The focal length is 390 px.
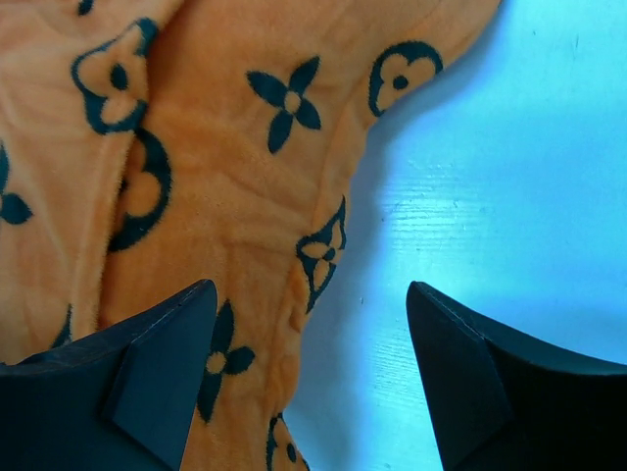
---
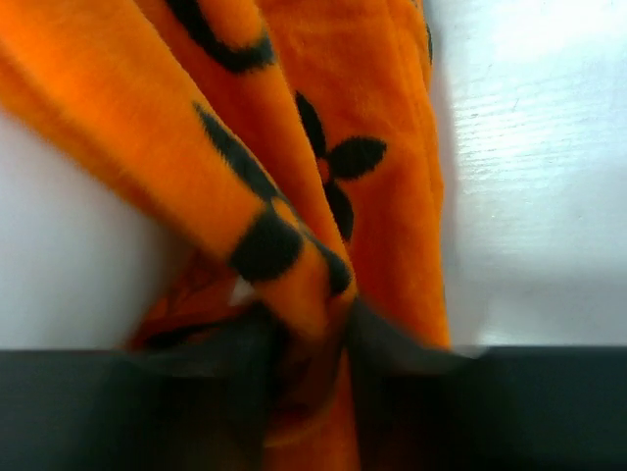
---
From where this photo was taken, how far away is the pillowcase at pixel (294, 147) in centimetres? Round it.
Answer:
It's 13 centimeters away.
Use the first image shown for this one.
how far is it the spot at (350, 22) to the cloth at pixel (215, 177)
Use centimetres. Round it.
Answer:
12 centimeters or so.
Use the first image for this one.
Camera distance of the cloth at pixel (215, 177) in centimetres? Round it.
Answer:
About 19 centimeters.
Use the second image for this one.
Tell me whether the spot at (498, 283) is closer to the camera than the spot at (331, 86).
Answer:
no
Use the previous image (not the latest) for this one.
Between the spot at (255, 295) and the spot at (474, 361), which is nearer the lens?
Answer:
The spot at (474, 361).
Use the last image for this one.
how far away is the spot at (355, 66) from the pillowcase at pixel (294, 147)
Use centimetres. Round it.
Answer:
It's about 4 centimeters.
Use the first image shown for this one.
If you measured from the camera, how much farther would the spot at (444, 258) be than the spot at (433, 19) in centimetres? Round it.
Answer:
Estimated 4 centimeters.
